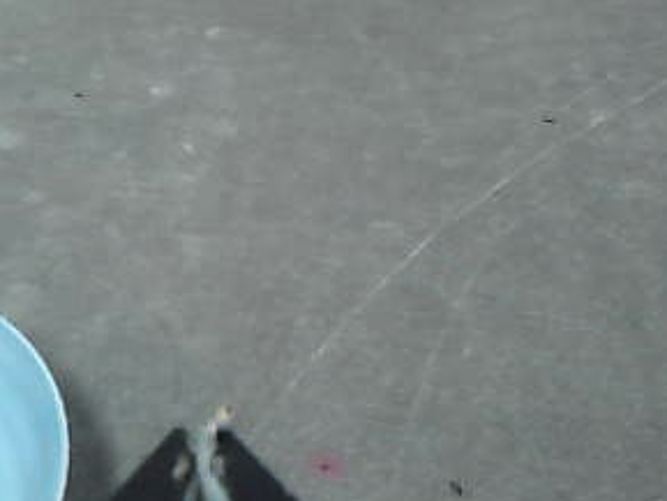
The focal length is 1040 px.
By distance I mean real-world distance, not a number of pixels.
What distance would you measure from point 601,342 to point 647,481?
62mm

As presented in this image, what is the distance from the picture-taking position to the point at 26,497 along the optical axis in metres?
0.269

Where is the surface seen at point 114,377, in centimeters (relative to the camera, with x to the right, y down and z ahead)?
(-7.0, 4.1, 32.6)

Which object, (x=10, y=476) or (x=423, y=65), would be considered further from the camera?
(x=423, y=65)

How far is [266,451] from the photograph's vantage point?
30.5cm

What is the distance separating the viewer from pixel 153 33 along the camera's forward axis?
569 mm

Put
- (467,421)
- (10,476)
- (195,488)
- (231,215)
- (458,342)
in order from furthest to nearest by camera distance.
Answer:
(231,215)
(458,342)
(467,421)
(10,476)
(195,488)

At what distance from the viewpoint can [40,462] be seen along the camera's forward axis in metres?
0.273

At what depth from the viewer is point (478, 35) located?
0.587 meters

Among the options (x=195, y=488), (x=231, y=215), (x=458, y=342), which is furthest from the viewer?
(x=231, y=215)

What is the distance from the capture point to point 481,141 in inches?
18.86

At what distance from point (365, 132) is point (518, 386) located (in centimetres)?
17.7

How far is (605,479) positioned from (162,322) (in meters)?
0.147

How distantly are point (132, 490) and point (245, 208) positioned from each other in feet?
1.034

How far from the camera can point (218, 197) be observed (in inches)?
16.68

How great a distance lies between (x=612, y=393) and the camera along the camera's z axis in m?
0.338

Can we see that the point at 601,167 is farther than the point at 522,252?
Yes

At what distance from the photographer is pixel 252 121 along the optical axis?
1.594 ft

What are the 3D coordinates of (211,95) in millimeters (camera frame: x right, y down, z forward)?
(-60, -76, 506)

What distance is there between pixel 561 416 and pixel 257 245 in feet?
0.425

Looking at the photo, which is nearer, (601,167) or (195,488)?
(195,488)

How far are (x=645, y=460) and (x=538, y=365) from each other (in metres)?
0.046

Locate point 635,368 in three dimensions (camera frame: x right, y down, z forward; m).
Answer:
(0.096, 0.038, 0.350)
